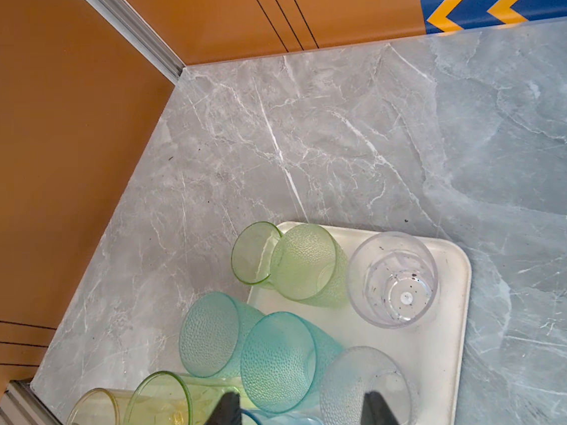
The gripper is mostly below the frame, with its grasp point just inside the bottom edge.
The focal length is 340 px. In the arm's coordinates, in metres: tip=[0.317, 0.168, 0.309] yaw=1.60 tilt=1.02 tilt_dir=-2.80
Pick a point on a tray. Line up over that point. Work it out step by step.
Tray: pixel (425, 348)
Where the gripper would land: (438, 402)
Error right in the image: about -0.005 m
Error up in the image: about 0.048 m
Image right, in the arm's axes = (cos(yaw), sin(yaw)) = (cos(1.60), sin(1.60)) = (-0.029, 1.000)
Image up, in the arm's axes = (-sin(yaw), cos(yaw)) = (-1.000, -0.029)
Move = error right * image right + error up * image up = -0.005 * (-0.029, 1.000) + 0.048 * (-1.000, -0.029) = (-0.048, -0.006) m
Goal = tip + move = (0.317, 0.168) + (-0.048, -0.006) = (0.269, 0.162) m
Distance to move = sqrt((-0.048)^2 + (-0.006)^2) = 0.048 m
Already lined up (within 0.02 m)? 0.048 >= 0.02, so no
